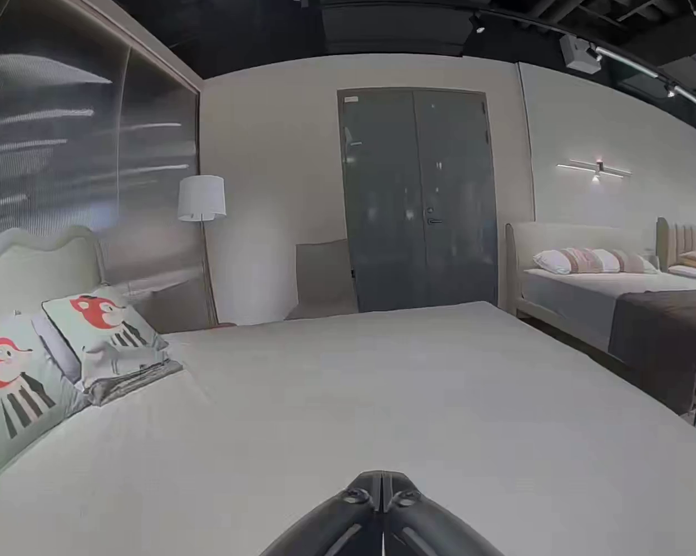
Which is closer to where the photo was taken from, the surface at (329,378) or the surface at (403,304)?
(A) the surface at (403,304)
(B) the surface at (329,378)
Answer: (B)
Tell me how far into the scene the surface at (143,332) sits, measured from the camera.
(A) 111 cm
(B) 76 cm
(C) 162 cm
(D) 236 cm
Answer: (A)
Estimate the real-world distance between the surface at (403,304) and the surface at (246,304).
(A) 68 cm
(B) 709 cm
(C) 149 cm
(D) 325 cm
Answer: (C)
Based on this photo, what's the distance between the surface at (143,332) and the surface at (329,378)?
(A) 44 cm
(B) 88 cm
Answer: (B)
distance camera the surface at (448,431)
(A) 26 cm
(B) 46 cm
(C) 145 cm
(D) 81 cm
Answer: (B)
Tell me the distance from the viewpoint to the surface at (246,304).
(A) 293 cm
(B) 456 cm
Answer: (A)
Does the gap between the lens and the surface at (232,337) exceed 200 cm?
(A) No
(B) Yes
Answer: (A)
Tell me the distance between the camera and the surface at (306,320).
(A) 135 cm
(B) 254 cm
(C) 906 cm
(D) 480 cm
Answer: (A)
